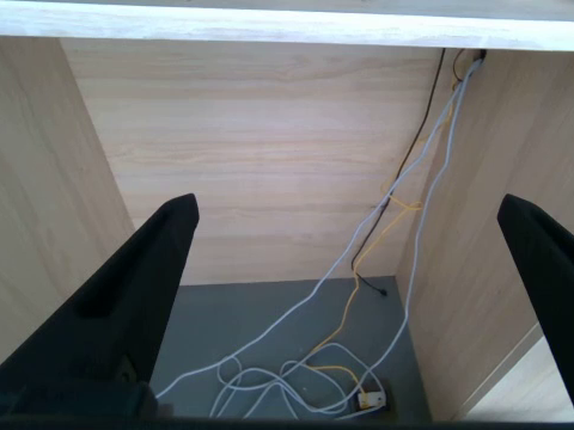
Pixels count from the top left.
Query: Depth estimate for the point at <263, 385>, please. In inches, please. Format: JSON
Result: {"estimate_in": 41.6}
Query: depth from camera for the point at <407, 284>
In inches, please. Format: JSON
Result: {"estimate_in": 45.5}
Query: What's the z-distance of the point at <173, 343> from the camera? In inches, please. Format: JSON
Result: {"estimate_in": 44.8}
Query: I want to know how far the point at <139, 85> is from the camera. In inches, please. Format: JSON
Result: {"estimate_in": 31.8}
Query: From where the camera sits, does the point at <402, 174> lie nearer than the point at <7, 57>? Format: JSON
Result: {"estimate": false}
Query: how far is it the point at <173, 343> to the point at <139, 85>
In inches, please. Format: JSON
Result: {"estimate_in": 27.2}
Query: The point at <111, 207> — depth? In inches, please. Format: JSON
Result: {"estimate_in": 36.7}
